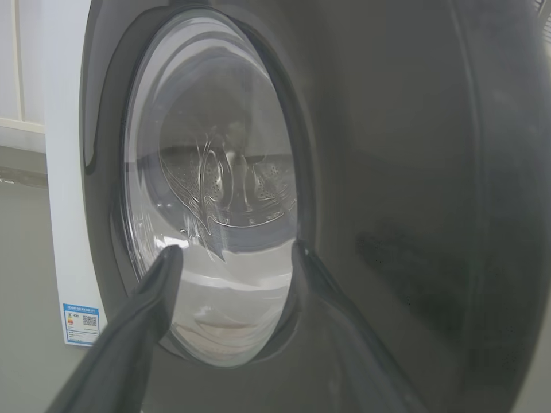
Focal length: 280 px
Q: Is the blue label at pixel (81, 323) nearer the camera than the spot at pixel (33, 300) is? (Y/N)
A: Y.
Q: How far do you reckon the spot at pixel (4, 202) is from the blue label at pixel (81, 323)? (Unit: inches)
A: 32.6
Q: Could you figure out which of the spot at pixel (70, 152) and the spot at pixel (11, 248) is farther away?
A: spot at pixel (11, 248)
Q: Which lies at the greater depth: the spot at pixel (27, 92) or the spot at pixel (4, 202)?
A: spot at pixel (27, 92)
